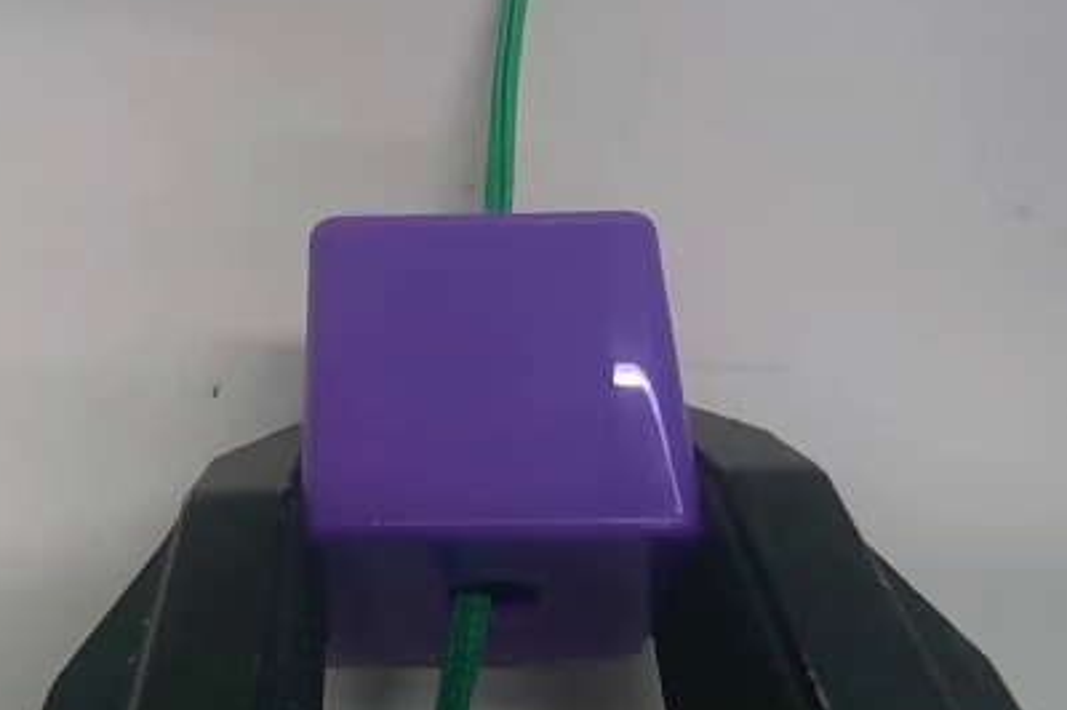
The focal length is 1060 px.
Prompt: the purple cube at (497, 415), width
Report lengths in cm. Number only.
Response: 2.8

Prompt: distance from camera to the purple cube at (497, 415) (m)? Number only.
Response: 0.078

